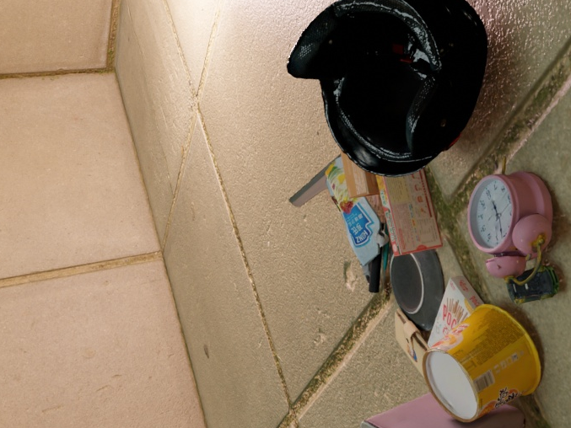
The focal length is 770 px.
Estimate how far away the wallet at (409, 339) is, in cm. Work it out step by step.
Endpoints: (397, 309), (422, 376)
Actual size: about 12.1 cm
Apparent size = sqrt((422 - 397)^2 + (376 - 309)^2) = 72 px
Depth = focal length * actual size / apparent size = 770 * 12.1 / 72 = 129.4 cm
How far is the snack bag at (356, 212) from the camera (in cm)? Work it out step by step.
Endpoints: (336, 157), (377, 255)
Actual size: about 19.2 cm
Apparent size = sqrt((377 - 336)^2 + (255 - 157)^2) = 106 px
Depth = focal length * actual size / apparent size = 770 * 19.2 / 106 = 139.5 cm
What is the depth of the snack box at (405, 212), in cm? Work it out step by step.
Endpoints: (401, 175), (419, 251)
Actual size: about 12.4 cm
Apparent size = sqrt((419 - 401)^2 + (251 - 175)^2) = 78 px
Depth = focal length * actual size / apparent size = 770 * 12.4 / 78 = 122.4 cm
